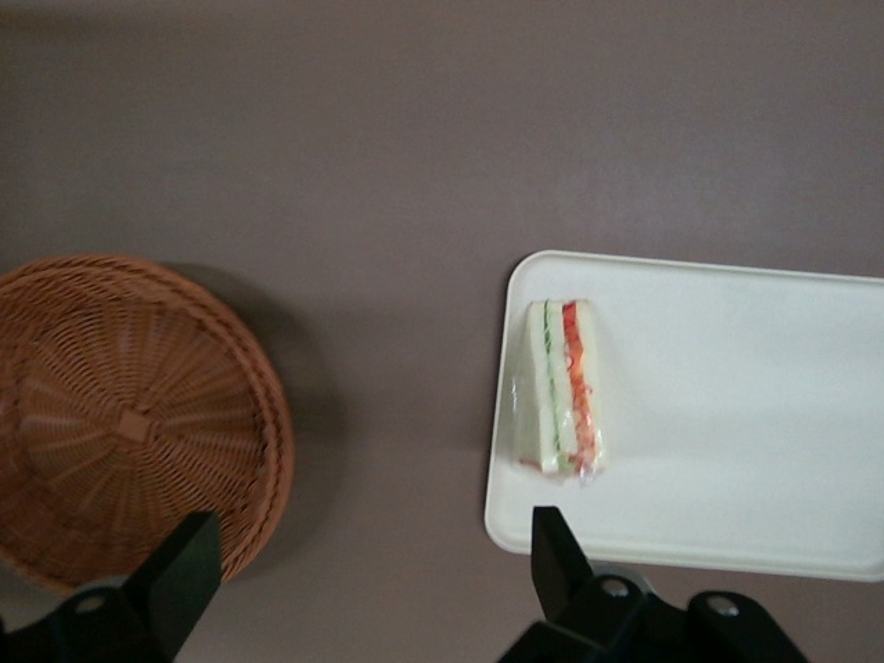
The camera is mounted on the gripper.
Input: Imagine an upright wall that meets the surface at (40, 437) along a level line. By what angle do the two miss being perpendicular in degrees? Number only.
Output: 1
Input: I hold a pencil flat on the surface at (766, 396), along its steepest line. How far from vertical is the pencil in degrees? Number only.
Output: 90
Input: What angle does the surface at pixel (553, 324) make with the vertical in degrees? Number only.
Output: 39
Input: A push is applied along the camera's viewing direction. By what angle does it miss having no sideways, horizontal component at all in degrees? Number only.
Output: 9
